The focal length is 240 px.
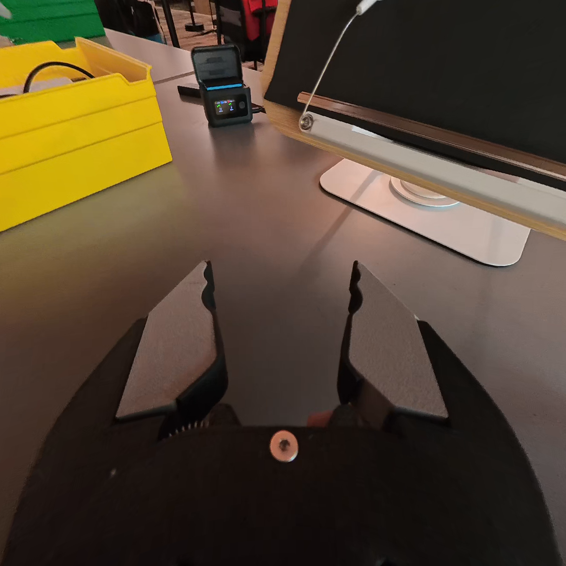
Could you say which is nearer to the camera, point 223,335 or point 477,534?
point 477,534

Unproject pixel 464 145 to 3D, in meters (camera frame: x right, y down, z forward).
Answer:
(0.120, -0.091, 0.157)

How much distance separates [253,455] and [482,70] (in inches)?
9.20

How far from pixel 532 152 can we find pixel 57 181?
0.414 meters

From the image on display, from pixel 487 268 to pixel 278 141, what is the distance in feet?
1.077

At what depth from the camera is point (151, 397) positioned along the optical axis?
6.3 cm

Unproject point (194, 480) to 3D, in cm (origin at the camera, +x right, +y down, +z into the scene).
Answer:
(-1.7, 3.7, 4.5)

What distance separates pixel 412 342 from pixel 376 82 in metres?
0.198

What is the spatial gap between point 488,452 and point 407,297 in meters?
0.168

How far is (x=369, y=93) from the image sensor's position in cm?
18.2

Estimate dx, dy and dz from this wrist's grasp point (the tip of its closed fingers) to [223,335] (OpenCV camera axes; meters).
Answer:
(-0.046, 0.055, 0.034)

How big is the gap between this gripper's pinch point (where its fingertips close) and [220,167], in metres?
0.245

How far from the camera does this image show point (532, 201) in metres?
0.138

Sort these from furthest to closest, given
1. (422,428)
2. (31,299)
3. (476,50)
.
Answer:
1. (31,299)
2. (476,50)
3. (422,428)

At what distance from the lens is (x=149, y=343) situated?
78 millimetres

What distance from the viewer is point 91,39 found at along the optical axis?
79.5 centimetres

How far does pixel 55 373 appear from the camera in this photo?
169mm

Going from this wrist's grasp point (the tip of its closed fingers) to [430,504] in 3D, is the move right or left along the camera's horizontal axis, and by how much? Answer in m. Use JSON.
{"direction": "right", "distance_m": 0.027}

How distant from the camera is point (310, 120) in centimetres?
19.3

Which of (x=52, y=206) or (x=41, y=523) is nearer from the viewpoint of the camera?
(x=41, y=523)

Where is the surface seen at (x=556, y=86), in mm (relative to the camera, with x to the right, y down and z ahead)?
(154, -111, 134)

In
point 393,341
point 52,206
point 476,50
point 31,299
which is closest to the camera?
point 393,341

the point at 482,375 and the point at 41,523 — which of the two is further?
the point at 482,375

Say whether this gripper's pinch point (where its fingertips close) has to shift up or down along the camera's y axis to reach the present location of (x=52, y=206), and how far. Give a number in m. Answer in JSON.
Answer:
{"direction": "up", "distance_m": 0.072}

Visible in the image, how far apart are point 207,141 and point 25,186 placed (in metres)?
0.231

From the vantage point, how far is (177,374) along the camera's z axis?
68 mm

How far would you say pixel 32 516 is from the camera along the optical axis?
4.3 centimetres
